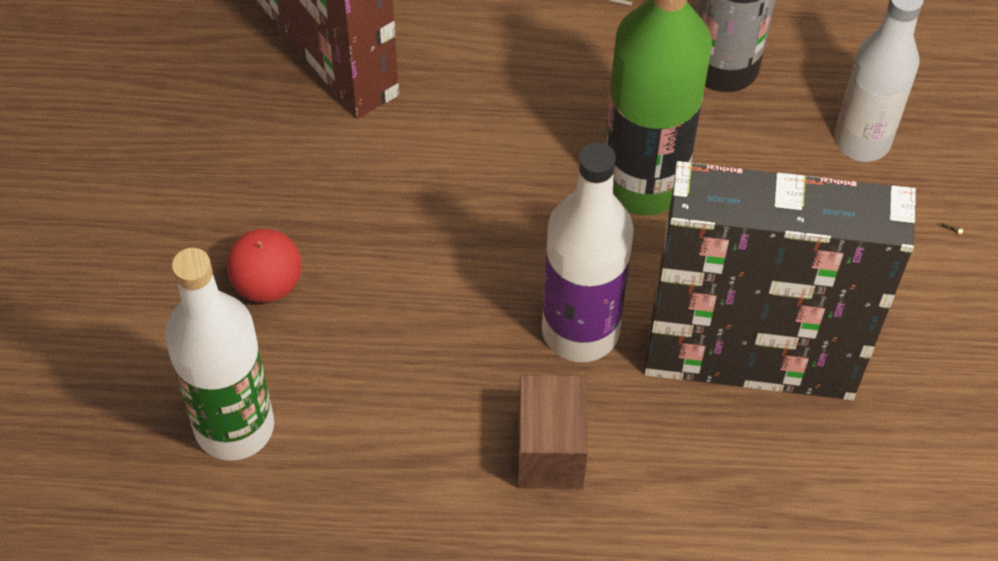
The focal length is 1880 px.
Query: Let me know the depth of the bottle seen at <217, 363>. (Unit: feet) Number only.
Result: 5.2
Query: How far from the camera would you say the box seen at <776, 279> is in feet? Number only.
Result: 5.3
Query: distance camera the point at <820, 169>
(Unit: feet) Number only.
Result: 6.3
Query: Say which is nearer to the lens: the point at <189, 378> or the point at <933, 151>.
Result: point at <189, 378>
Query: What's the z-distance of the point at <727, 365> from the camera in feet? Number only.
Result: 5.8
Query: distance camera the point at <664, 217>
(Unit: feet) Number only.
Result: 6.2
